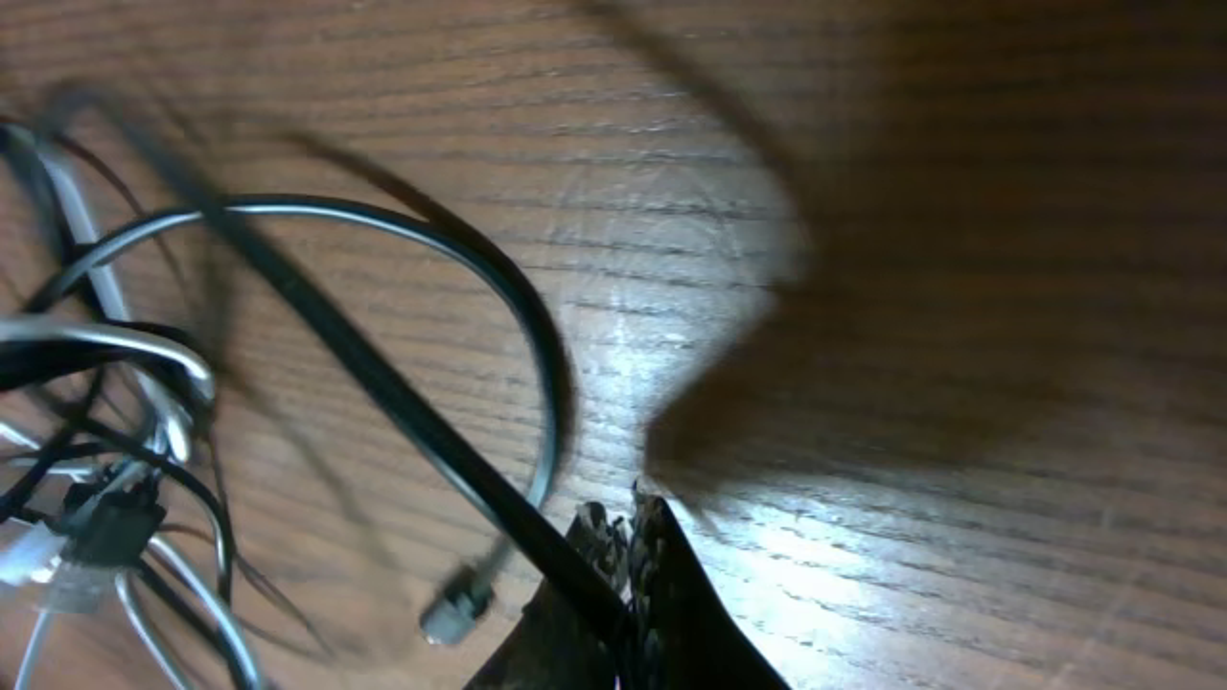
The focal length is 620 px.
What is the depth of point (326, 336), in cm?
12.1
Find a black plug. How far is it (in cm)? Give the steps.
Location: (449, 620)
Edges: (439, 595), (475, 623)
Apparent size = √((475 - 439)² + (623 - 595)²) = 46 px
True size ≈ 1.0 cm
Distance = focal length · true size / apparent size = 620 · 1.0 / 46 = 13.5 cm
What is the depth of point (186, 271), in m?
0.131
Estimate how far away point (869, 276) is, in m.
0.080
